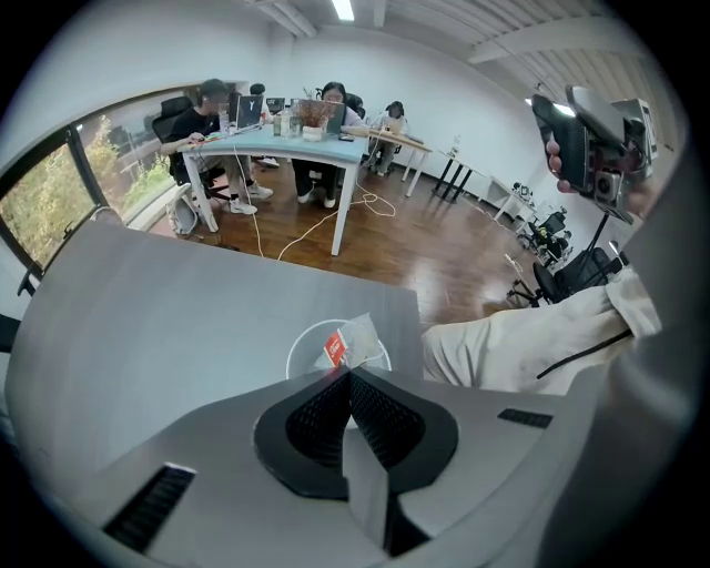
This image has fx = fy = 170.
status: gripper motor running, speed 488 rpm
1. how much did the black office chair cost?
can't tell from the photo
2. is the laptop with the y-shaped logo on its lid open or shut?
it's open.
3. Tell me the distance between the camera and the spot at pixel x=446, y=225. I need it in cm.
200 cm
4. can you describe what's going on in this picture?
a fisheye view from a gripper shows a grey surface with a white round container and a small packet, while people work at desks in a wood-floored office behind it.
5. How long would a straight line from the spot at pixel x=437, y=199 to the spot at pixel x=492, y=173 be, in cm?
207 cm
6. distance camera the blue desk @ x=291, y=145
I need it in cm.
65 cm
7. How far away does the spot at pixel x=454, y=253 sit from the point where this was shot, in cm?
166 cm
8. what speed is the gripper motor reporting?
488 rpm
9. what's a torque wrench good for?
it lets you tighten a bolt to a set amount of torque so it's not too loose or too tight.
